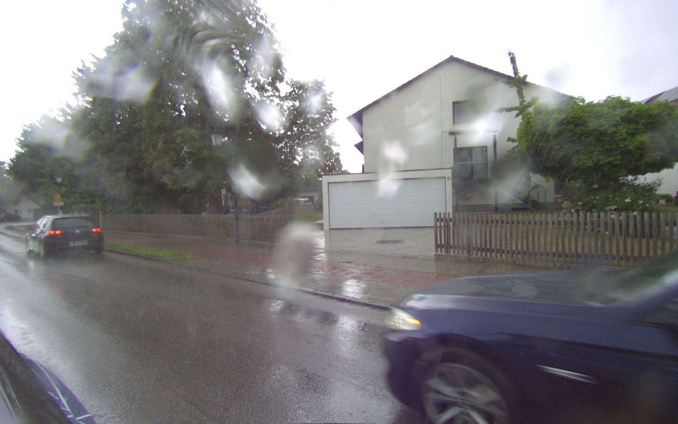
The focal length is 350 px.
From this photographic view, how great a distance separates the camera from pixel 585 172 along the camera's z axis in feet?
33.6

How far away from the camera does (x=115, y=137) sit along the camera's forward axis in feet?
63.9

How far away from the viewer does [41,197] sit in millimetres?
29406

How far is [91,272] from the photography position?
9.17 m

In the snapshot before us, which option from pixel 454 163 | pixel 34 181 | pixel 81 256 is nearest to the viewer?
pixel 81 256

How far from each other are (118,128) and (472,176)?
23.1m

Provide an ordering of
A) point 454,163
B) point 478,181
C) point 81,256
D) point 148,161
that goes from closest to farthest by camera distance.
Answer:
1. point 81,256
2. point 148,161
3. point 478,181
4. point 454,163

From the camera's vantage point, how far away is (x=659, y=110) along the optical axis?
8.65 metres

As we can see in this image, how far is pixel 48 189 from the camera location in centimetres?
3306

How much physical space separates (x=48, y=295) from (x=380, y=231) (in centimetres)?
1243

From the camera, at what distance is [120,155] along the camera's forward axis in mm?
19787

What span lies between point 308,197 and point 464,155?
1312 inches

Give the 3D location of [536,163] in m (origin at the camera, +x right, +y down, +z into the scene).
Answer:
(6.54, -1.47, 11.36)

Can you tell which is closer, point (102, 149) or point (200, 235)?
point (200, 235)

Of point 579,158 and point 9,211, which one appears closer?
point 579,158

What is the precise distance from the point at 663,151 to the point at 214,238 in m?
15.1

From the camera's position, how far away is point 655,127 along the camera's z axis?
882 cm

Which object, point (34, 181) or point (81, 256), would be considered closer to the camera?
point (81, 256)

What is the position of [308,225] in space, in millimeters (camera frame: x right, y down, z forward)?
(-1292, 746, 18125)

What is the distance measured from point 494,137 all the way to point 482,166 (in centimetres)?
183

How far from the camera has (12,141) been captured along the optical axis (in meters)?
37.0

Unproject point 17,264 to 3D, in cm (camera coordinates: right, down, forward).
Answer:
(-981, 160, 1092)

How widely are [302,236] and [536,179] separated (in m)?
14.5
